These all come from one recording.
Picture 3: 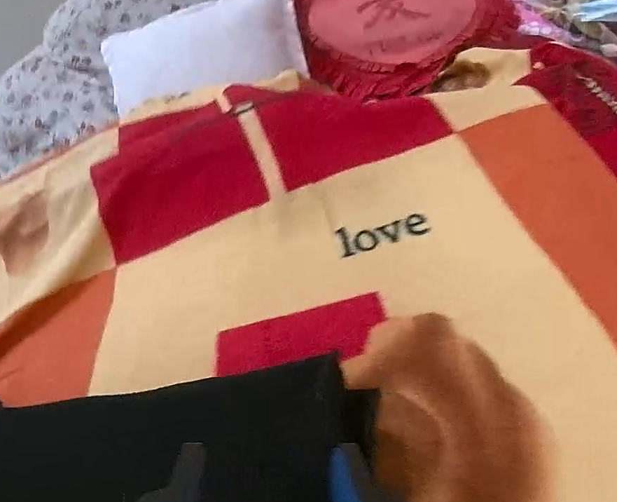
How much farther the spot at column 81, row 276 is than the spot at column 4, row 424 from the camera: 12.3 cm.
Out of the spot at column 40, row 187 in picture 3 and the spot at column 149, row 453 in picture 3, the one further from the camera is the spot at column 40, row 187 in picture 3.
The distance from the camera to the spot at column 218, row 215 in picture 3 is 29.3 cm.
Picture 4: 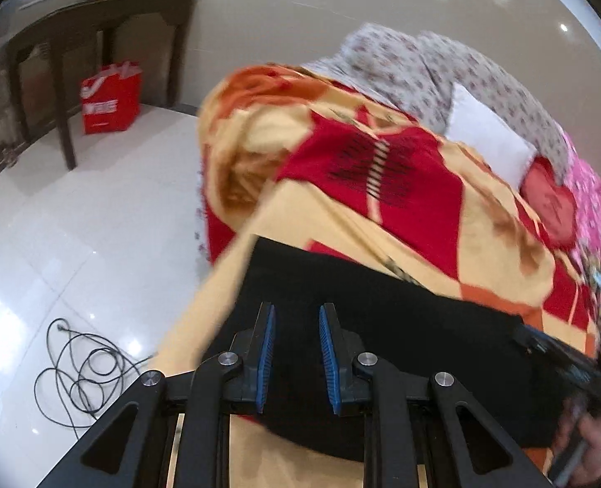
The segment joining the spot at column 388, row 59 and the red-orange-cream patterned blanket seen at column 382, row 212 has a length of 73.0 cm.
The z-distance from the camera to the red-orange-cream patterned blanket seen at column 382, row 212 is 27.7 cm.
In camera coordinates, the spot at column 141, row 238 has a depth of 72.4 cm.
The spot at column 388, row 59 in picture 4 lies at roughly 65.8 cm from the camera.
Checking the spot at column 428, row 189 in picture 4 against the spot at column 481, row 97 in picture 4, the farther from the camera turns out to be the spot at column 481, row 97 in picture 4.
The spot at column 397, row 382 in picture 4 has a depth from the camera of 6.3 cm.
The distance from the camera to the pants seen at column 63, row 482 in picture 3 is 13.8 cm.
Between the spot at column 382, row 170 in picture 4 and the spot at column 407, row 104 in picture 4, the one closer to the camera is the spot at column 382, row 170 in picture 4.
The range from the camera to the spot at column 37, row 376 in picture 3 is 23.1 cm.
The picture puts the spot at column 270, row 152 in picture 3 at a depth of 29.4 cm.
